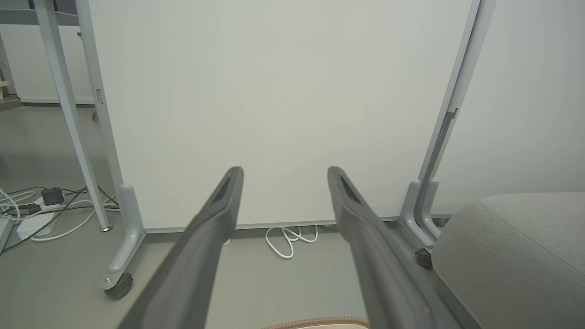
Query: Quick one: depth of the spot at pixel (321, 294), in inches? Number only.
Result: 24.7
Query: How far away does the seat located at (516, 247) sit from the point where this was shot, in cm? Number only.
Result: 40.6
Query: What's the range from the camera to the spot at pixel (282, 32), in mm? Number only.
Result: 546
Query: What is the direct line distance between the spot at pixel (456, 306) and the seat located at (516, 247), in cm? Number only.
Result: 22.3
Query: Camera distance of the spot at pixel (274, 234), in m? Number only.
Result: 0.829
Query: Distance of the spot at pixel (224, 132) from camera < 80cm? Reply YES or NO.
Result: YES
